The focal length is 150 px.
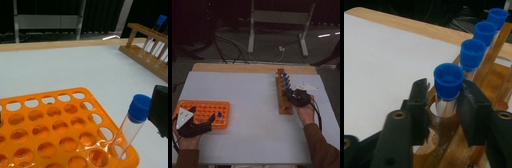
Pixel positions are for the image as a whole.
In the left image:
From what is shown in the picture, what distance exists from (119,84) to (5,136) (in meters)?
0.266

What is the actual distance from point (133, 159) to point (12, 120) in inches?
5.22

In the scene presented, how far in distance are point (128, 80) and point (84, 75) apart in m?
0.105

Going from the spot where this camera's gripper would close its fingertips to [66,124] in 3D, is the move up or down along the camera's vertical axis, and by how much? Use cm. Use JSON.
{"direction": "down", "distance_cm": 3.8}

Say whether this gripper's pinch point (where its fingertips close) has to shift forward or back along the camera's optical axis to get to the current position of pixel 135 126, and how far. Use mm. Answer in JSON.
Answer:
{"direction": "forward", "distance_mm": 18}

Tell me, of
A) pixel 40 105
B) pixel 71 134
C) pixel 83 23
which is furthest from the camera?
pixel 83 23

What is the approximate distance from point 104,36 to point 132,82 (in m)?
2.357

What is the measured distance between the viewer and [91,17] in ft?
7.931

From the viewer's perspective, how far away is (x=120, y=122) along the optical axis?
0.262 m

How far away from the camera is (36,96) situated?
19.6cm

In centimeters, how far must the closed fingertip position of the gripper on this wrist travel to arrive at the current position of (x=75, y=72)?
24.9

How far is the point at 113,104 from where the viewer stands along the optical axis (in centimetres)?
29.7

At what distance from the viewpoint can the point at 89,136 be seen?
169 millimetres

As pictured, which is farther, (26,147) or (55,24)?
(55,24)

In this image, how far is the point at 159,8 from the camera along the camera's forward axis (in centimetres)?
132.5

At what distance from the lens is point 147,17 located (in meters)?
1.420

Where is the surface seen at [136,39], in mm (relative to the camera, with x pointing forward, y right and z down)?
(706, 223, -194)

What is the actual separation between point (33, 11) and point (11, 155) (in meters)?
2.010

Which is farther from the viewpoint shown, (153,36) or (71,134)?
(153,36)

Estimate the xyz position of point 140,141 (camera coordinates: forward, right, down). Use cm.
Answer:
(24.0, 8.2, 8.5)

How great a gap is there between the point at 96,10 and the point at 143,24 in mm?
1175

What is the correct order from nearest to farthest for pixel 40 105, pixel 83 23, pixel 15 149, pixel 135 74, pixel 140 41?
pixel 15 149 < pixel 40 105 < pixel 135 74 < pixel 140 41 < pixel 83 23

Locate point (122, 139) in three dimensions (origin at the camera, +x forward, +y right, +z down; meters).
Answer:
(0.144, 0.034, 0.050)

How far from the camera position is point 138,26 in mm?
462

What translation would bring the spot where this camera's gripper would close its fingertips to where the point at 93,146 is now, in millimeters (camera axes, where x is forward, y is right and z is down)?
(44, 18, 56)

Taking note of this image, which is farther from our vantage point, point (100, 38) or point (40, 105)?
point (100, 38)

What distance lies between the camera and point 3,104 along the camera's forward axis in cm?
17.4
